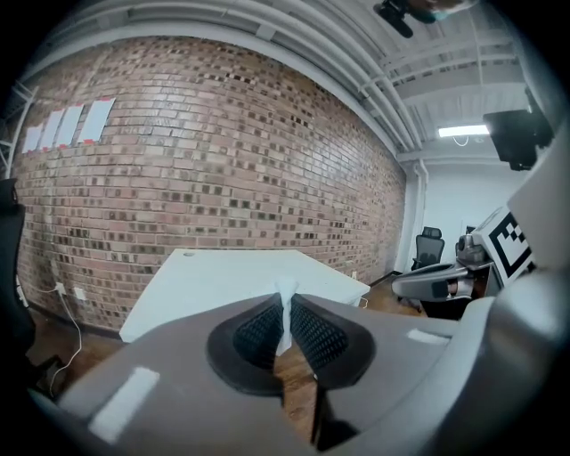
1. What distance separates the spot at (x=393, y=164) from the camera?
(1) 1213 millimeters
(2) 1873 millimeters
(2) 1873 millimeters
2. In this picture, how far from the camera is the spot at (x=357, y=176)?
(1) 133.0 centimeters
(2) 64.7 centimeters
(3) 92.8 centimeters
(1) 133.0 centimeters
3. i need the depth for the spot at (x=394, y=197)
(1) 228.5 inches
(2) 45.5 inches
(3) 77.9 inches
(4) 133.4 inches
(3) 77.9 inches
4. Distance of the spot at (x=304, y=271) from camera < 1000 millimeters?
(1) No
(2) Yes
(2) Yes
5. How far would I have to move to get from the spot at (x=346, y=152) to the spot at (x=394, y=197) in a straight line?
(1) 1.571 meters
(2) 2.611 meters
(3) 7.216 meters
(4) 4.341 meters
(1) 1.571 meters
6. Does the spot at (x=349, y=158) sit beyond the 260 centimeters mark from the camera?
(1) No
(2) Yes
(1) No
